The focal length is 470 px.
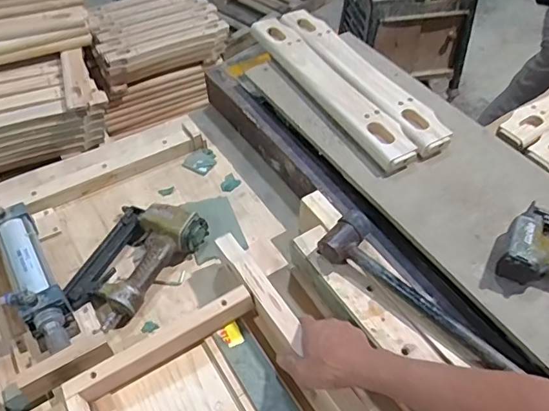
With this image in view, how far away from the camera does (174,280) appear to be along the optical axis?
78.4 centimetres

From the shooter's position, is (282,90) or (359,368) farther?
(282,90)

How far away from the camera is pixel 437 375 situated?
0.48 meters

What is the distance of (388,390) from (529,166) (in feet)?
1.55

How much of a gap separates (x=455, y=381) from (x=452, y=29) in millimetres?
2241

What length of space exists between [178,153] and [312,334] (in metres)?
0.52

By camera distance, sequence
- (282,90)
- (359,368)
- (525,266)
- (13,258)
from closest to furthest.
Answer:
(359,368)
(525,266)
(13,258)
(282,90)

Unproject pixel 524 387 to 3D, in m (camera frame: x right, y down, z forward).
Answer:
(0.225, 0.164, 0.424)

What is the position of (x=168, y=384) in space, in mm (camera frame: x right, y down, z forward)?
(-150, 251, 662)

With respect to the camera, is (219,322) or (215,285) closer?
(219,322)

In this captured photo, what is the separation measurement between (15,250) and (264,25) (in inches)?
27.19

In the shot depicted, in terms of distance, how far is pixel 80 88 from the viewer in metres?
1.38

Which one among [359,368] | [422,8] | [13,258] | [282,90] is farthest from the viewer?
[422,8]

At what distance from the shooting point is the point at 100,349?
64.7 cm

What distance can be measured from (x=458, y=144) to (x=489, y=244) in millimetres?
207

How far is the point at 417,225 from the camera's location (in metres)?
0.72

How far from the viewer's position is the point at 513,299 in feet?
2.03

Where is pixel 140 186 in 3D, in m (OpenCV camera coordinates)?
(-0.267, -0.039, 0.940)

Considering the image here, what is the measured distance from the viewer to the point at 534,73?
5.538ft

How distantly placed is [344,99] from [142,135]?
44.4 cm

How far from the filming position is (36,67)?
1520mm

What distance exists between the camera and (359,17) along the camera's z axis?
232.9 cm

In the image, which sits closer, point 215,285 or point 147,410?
point 147,410
